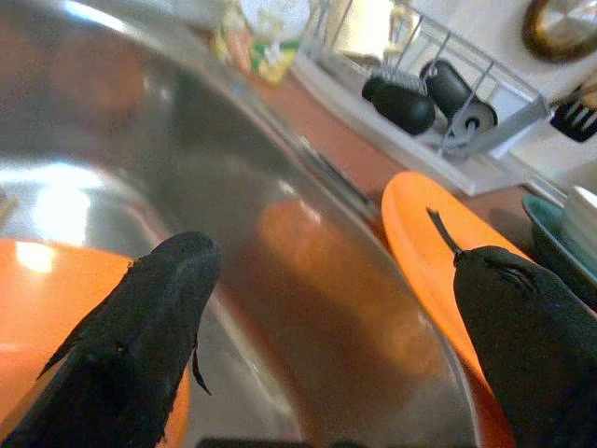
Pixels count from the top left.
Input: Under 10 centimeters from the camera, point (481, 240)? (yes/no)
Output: no
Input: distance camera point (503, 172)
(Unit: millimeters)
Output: 589 millimeters
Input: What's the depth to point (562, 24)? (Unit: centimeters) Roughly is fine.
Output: 63 centimeters
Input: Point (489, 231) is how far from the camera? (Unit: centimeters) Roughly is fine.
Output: 31 centimeters
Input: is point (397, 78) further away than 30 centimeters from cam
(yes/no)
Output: yes
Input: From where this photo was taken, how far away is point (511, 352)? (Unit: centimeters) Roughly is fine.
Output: 7 centimeters
